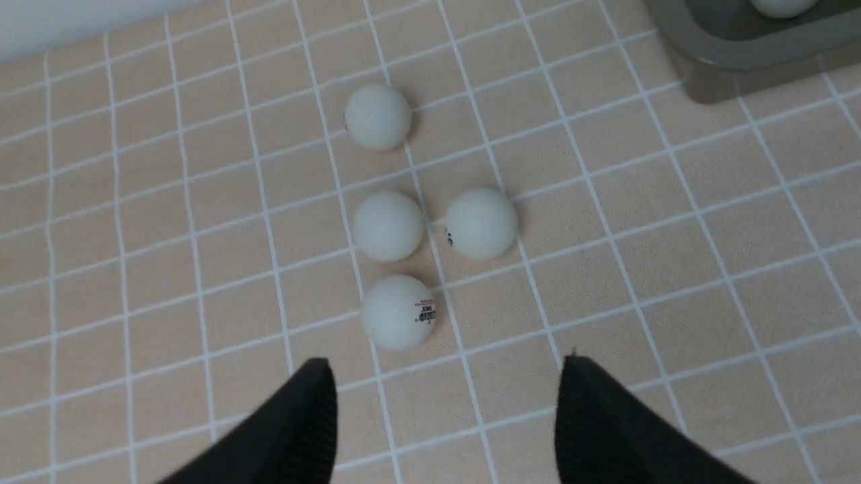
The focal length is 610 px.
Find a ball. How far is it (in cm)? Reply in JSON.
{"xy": [399, 306], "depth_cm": 30.5}
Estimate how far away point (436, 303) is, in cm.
34.1
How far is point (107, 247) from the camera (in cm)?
38.8
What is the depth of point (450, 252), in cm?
35.0
